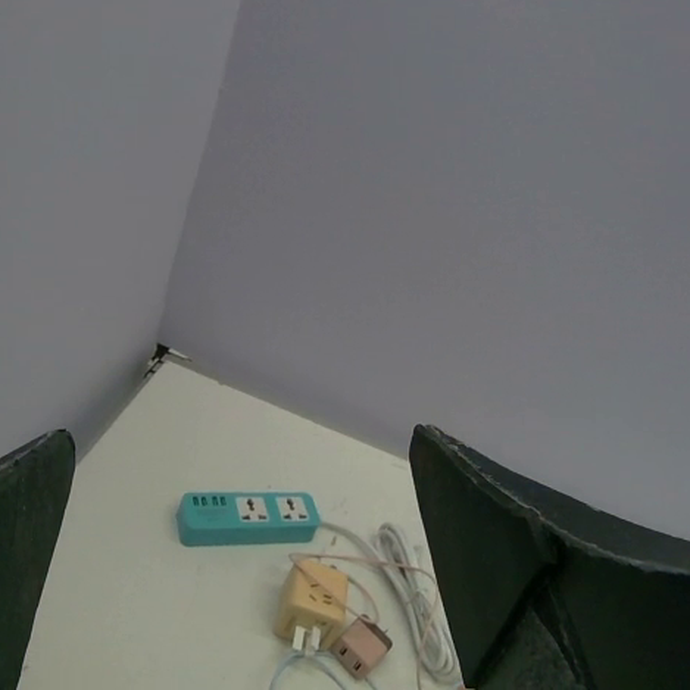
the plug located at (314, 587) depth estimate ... 55 centimetres
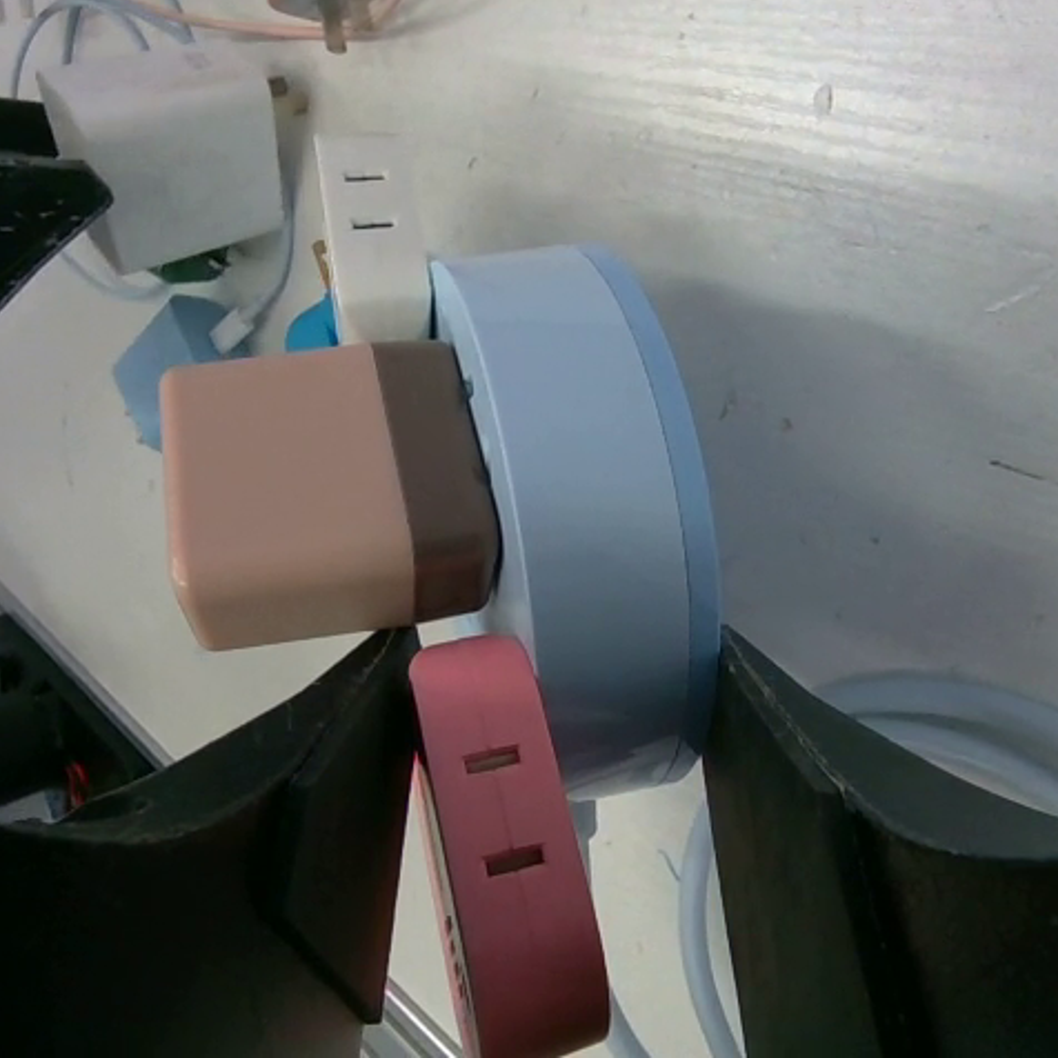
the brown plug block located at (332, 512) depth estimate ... 12 centimetres
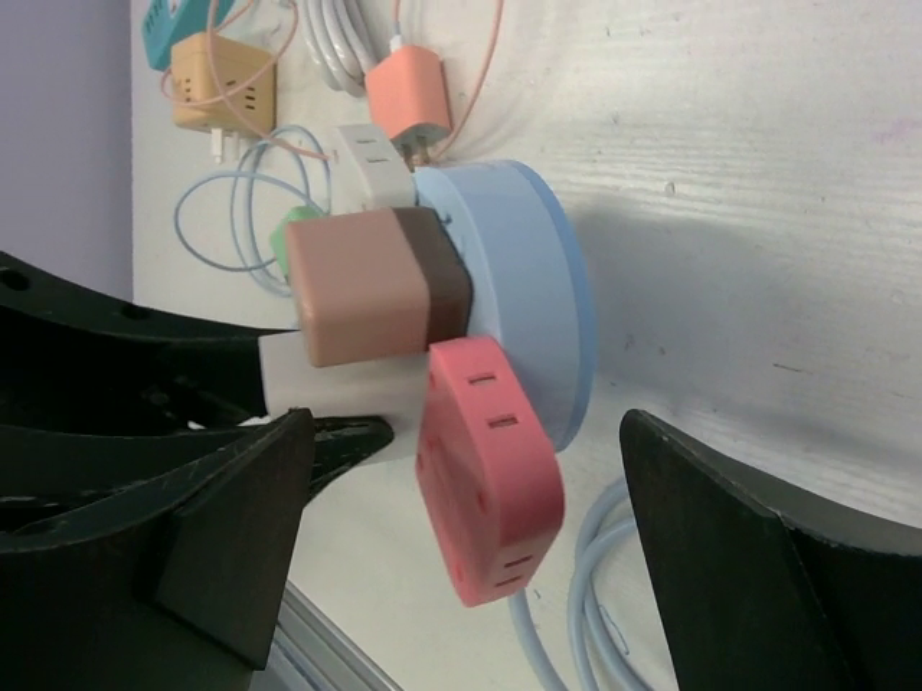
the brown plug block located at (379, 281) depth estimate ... 15 centimetres
